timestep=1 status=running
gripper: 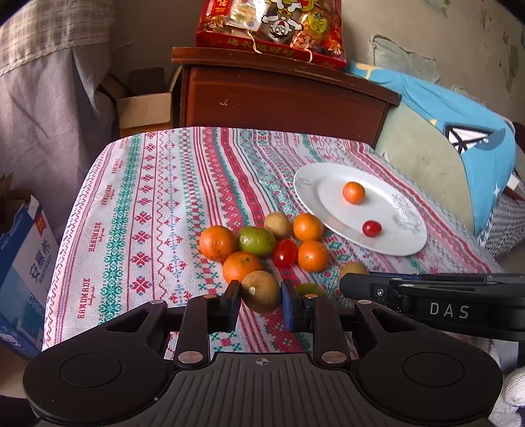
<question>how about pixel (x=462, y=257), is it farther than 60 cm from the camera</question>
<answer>No.</answer>
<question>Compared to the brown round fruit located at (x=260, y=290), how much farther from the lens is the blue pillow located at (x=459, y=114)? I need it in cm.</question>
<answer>Relative to the brown round fruit located at (x=260, y=290), the blue pillow located at (x=459, y=114) is further back by 17.9 cm.</answer>
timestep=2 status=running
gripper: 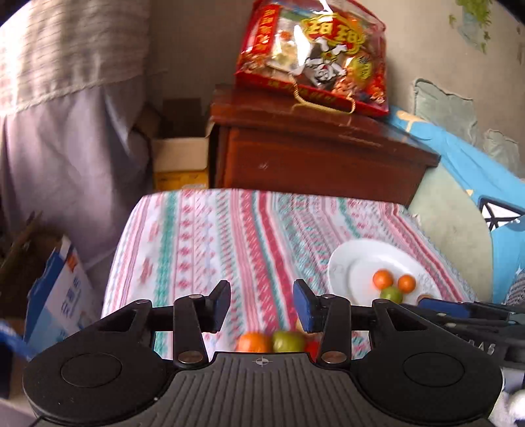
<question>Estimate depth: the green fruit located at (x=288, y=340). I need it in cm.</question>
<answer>From where the picture was taken, the green fruit located at (x=288, y=340) is about 22.2 cm away.</answer>
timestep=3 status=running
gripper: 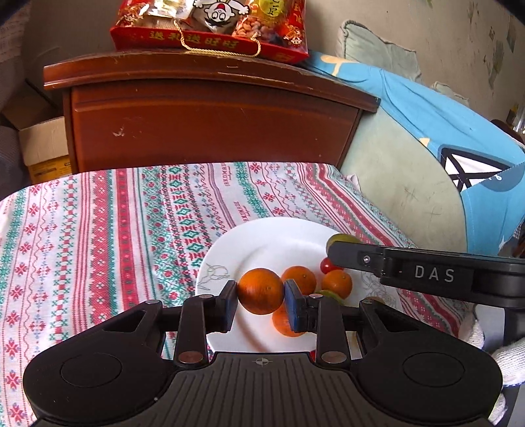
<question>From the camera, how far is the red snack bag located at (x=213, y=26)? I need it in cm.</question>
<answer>The depth of the red snack bag located at (x=213, y=26) is 33.9 cm.</answer>
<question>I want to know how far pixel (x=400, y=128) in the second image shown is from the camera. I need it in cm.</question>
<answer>The camera is separated from pixel (x=400, y=128) in the second image shown by 55.5 cm.</answer>
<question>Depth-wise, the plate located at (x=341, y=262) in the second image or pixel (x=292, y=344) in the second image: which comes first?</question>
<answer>In the comparison between the plate located at (x=341, y=262) in the second image and pixel (x=292, y=344) in the second image, the closer to the camera is pixel (x=292, y=344) in the second image.</answer>
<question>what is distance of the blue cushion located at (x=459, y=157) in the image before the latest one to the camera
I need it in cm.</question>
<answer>The z-distance from the camera to the blue cushion located at (x=459, y=157) in the image before the latest one is 38.1 cm.</answer>
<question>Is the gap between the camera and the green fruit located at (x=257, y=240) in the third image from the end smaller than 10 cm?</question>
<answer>No.</answer>
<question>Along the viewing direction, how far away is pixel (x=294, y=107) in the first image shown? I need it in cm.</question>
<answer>Pixel (x=294, y=107) in the first image shown appears at a camera distance of 42.5 cm.</answer>
